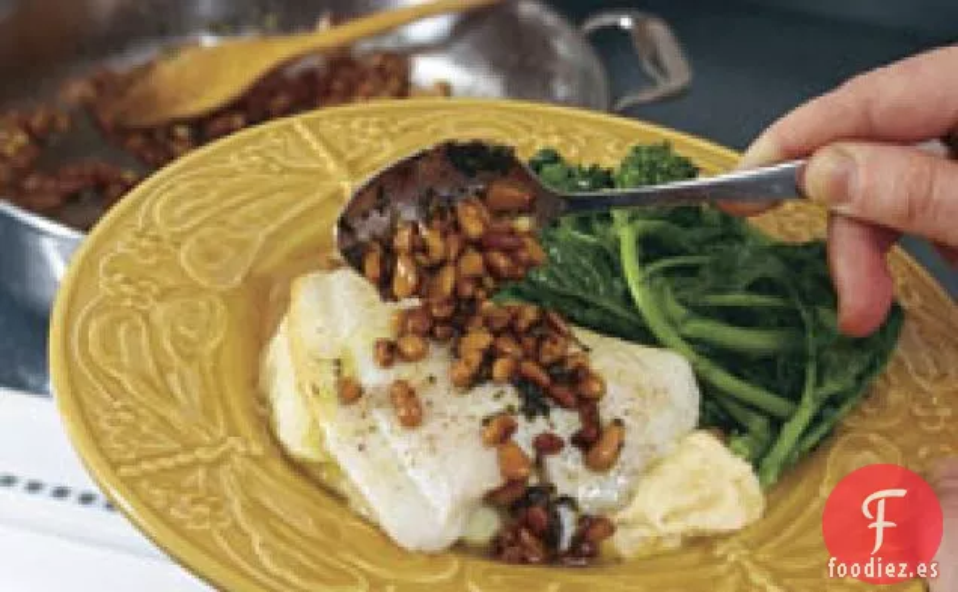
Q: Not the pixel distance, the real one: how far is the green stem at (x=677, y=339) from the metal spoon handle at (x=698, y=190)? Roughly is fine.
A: roughly 0.05 m
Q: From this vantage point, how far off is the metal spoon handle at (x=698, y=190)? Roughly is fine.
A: roughly 0.59 m
